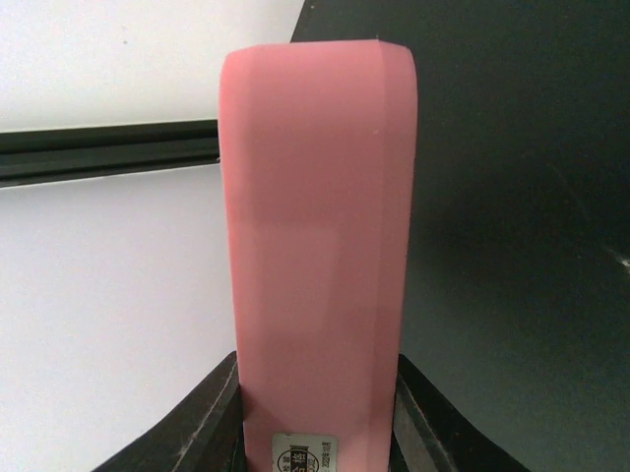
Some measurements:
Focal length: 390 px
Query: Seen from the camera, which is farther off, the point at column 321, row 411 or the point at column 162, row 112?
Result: point at column 162, row 112
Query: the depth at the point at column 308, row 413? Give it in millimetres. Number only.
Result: 80
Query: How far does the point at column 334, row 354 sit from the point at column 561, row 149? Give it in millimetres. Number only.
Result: 90
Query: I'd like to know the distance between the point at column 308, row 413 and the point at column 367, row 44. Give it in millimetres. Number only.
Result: 73
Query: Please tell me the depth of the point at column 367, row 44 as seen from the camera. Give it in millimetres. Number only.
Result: 67
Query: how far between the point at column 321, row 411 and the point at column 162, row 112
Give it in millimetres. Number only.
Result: 302
